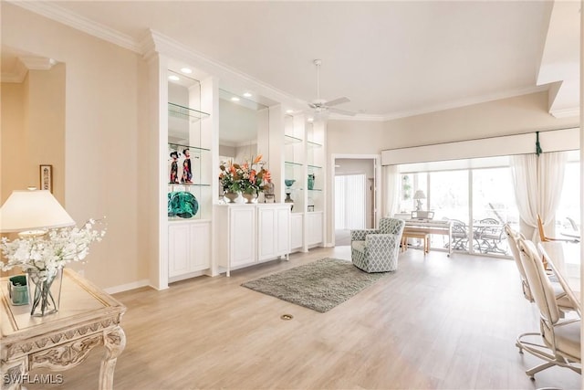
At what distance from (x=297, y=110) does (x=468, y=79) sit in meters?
3.29

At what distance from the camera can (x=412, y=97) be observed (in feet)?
18.9

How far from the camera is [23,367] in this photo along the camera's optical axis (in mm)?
1235

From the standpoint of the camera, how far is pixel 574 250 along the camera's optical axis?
498cm

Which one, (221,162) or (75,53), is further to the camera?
(221,162)

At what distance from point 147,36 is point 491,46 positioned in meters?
4.74

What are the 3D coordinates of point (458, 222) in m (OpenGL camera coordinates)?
(3.86, -0.64, -6.25)

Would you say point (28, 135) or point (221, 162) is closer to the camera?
point (28, 135)

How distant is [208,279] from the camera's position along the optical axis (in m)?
4.25

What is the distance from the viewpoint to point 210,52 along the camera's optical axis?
4051 millimetres

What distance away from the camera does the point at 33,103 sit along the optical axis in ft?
11.1

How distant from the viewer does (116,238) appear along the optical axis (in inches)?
144

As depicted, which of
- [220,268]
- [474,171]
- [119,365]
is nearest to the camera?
[119,365]

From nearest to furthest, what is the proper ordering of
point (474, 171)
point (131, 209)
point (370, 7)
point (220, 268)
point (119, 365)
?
point (119, 365) < point (370, 7) < point (131, 209) < point (220, 268) < point (474, 171)

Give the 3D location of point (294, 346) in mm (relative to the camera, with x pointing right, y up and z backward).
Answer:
(20, -1327, -2359)

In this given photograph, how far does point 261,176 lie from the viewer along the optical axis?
4.86 meters

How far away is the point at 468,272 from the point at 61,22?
6.89 meters

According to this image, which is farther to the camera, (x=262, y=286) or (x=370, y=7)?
(x=262, y=286)

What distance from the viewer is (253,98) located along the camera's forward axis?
5273mm

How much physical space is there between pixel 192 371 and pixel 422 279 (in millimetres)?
3554

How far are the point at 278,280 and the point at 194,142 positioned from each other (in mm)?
2600

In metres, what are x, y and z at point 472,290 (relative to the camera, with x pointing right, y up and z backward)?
(2.51, -1.34, -3.76)

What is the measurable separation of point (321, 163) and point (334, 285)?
3.59m
